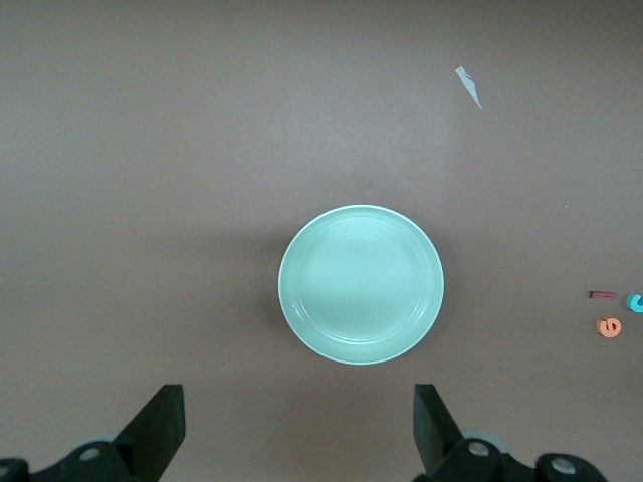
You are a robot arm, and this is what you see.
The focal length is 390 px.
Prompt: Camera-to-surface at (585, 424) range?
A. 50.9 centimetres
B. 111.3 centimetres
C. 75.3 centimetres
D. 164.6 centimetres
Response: A. 50.9 centimetres

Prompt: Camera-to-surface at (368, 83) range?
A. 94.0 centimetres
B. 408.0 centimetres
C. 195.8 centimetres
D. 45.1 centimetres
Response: D. 45.1 centimetres

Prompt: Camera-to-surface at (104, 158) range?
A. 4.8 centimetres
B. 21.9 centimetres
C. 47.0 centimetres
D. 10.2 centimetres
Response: C. 47.0 centimetres

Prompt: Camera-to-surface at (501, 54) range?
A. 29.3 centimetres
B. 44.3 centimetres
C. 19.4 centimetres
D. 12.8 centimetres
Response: B. 44.3 centimetres

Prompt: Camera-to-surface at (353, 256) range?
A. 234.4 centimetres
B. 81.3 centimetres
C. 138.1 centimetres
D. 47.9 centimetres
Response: D. 47.9 centimetres

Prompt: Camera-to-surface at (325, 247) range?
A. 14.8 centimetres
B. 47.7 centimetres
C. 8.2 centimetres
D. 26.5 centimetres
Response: B. 47.7 centimetres

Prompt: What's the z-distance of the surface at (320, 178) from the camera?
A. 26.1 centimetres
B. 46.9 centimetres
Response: B. 46.9 centimetres

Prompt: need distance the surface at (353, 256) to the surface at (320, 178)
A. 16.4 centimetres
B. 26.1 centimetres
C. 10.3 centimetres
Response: C. 10.3 centimetres

